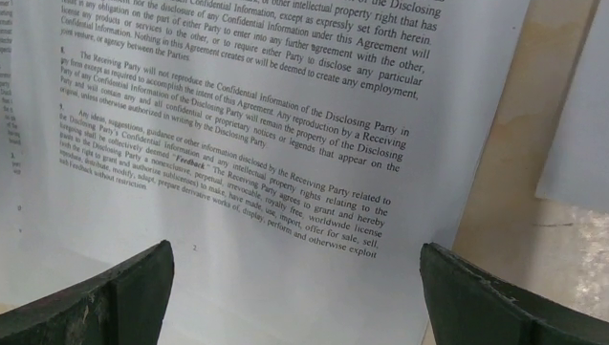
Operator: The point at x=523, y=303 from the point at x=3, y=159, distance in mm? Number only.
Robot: 262
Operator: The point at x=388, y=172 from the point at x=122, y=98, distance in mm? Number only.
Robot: 125
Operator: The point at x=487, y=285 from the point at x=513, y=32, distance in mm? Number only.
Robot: 78
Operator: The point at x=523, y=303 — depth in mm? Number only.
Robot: 89
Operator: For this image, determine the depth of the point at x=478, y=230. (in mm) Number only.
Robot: 141
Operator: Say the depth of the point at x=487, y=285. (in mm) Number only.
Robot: 100
